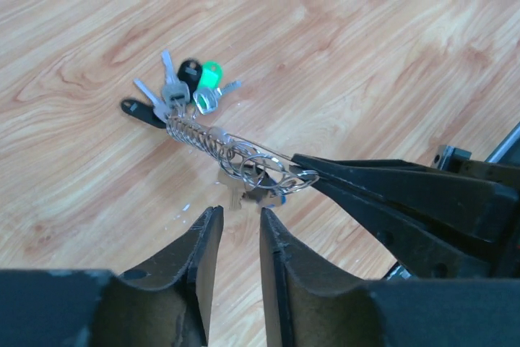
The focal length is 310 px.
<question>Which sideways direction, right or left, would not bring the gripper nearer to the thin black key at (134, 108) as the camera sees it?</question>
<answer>right</answer>
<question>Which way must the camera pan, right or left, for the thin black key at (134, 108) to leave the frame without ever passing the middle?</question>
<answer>right</answer>
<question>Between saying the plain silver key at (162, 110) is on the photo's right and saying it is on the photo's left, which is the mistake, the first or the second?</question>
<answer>the first</answer>
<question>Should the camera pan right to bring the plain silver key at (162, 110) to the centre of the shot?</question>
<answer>no</answer>
